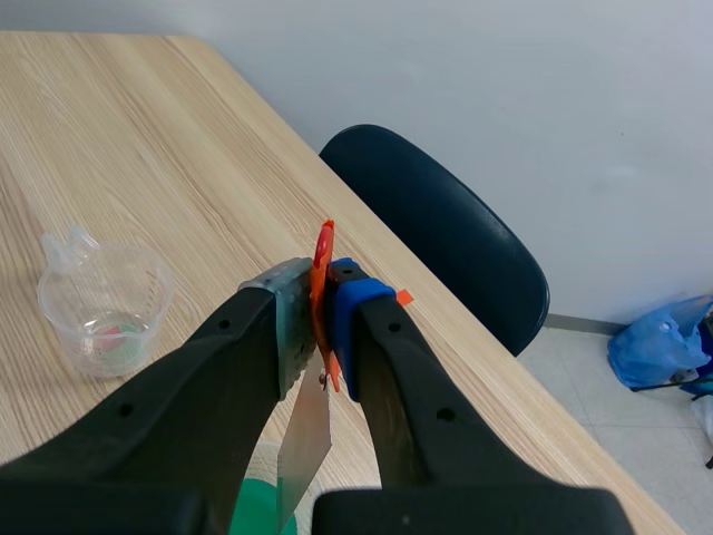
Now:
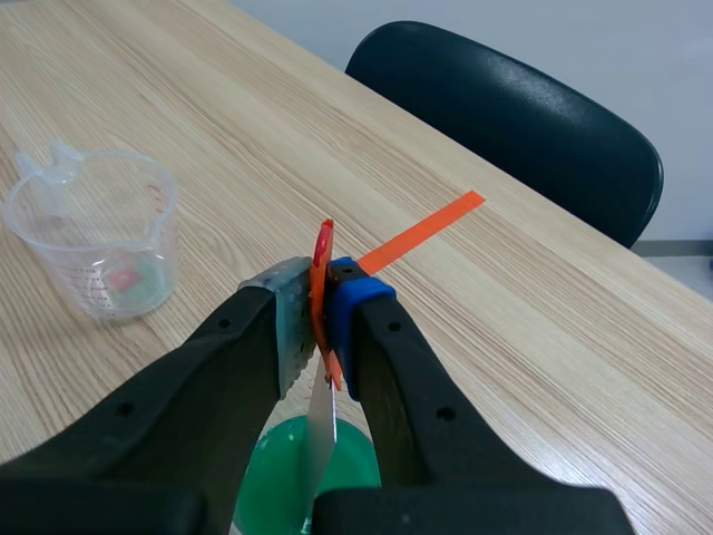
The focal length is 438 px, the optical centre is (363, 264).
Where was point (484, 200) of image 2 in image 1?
[412, 299]
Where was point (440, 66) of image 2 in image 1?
[399, 171]
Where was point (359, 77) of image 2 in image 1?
[329, 163]
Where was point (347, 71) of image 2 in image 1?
[320, 155]
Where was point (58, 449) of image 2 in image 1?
on the gripper
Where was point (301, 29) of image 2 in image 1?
[287, 92]
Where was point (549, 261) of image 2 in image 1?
[452, 361]
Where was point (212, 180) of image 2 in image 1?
[192, 251]
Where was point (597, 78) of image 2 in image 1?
[534, 178]
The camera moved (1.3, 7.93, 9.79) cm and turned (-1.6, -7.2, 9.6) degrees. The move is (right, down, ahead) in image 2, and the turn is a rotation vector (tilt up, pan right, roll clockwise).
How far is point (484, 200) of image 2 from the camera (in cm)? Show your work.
Same point in image 1: (412, 299)
Lens distortion: small
Corrected for the turn = (412, 299) rotated by (1.6, 7.2, -9.6) degrees = (473, 274)
Parallax in y = 274 − 200 = 74 px
Pixels from centre = 274 − 264 = 10 px
Depth = (focal length × move down − pixels from centre × move ahead) ÷ parallax = (438 × 7.93 − 10 × 9.79) ÷ 74 = (3473.34 − 97.9) ÷ 74 = 3375.44 ÷ 74 = 45.6 cm
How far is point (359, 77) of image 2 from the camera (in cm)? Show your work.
Same point in image 1: (329, 163)
Lens distortion: small
Corrected for the turn = (329, 163) rotated by (1.6, 7.2, -9.6) degrees = (366, 153)
Parallax in y = 153 − 77 = 76 px
Pixels from centre = 153 − 264 = -111 px
Depth = (focal length × move down − pixels from centre × move ahead) ÷ parallax = (438 × 7.93 − (-111) × 9.79) ÷ 76 = (3473.34 − (-1086.69)) ÷ 76 = 4560.03 ÷ 76 = 60.0 cm
